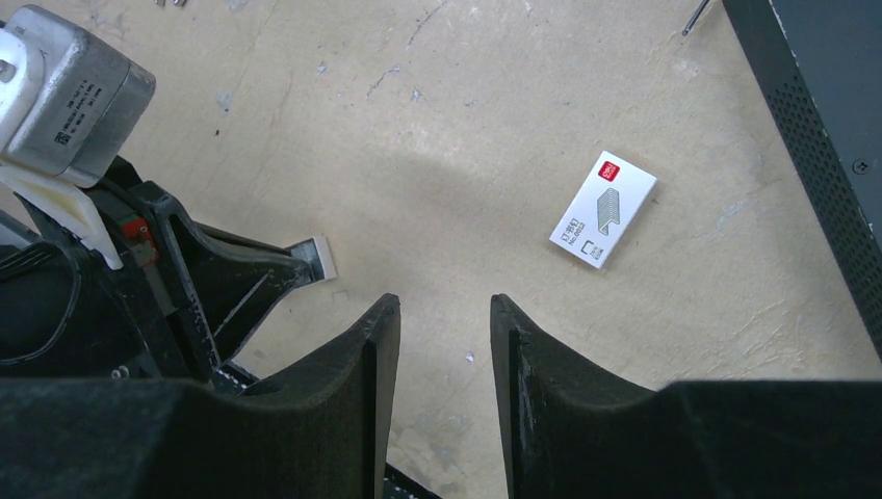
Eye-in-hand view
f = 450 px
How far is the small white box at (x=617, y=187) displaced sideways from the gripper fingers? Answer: 0.087 meters right
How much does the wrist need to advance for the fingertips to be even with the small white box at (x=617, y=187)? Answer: 0.089 meters
